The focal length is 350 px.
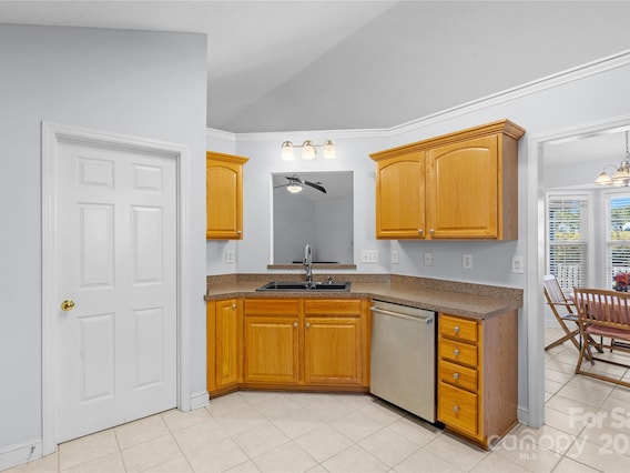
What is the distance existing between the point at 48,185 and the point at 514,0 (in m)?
2.98

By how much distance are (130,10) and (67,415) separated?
2.58 m

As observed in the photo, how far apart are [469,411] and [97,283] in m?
2.56

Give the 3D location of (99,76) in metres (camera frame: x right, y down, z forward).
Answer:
(-1.40, -1.04, 2.33)

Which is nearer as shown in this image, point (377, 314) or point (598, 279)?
point (377, 314)

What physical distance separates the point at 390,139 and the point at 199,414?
2916mm

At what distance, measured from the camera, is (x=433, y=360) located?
2.36 m

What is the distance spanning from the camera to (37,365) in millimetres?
2138

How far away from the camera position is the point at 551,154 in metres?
4.56

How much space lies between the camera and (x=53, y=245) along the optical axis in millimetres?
2203

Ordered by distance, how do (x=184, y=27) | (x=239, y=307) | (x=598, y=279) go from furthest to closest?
(x=598, y=279) → (x=239, y=307) → (x=184, y=27)

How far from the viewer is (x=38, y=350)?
2.14 m

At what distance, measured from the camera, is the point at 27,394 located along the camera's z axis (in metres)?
2.12

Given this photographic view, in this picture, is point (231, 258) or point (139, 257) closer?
point (139, 257)

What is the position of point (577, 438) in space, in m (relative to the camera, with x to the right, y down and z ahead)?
(1.74, 1.33, 2.24)

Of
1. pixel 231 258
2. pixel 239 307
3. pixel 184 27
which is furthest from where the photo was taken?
pixel 231 258

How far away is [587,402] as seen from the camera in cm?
275

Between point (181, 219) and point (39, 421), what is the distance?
148 cm

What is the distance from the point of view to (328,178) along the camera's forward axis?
3.60 metres

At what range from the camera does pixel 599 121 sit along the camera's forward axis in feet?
6.93

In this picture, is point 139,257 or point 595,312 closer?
point 139,257

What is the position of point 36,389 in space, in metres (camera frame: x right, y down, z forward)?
(-1.65, 0.90, 2.14)

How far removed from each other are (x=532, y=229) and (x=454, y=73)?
1.30 metres
